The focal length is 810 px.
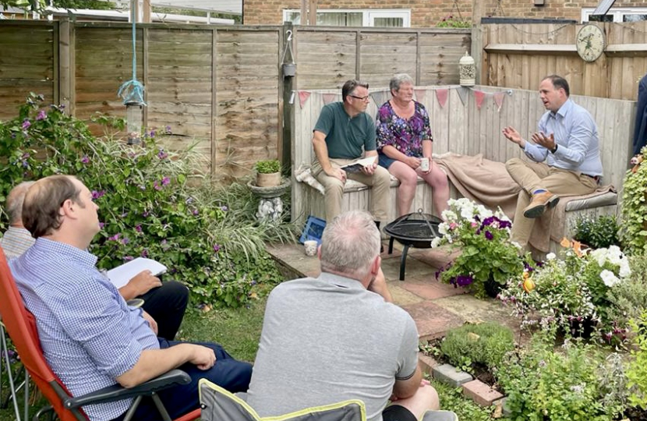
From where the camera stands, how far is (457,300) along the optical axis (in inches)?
213

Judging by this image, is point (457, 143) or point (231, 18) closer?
point (457, 143)

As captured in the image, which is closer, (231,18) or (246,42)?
(246,42)

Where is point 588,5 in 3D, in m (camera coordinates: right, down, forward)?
(3.90, -3.01, 11.93)

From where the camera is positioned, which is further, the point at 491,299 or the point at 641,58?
the point at 641,58

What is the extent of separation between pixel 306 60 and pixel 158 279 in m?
4.05

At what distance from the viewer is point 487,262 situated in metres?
5.29

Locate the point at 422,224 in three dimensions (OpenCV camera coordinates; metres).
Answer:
(0.75, 0.10, 6.14)

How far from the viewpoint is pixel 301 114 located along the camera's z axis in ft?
22.7

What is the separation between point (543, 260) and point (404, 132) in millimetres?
1652

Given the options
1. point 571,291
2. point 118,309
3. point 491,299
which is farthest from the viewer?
point 491,299

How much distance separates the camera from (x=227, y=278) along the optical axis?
18.4 ft

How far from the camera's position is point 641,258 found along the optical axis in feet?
15.9

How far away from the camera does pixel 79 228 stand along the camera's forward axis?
2.92 m

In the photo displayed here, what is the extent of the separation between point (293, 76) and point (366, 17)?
6.92m

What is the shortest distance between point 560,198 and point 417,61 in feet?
8.45

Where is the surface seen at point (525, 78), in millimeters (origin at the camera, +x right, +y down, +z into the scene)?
(1954, -1276, 7820)

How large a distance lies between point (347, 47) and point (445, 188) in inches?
67.8

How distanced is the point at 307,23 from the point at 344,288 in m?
8.42

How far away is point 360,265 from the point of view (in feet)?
8.75

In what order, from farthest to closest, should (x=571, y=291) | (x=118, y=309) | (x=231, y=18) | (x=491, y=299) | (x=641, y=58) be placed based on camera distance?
(x=231, y=18), (x=641, y=58), (x=491, y=299), (x=571, y=291), (x=118, y=309)

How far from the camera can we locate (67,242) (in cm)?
288

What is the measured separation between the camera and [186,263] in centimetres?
554
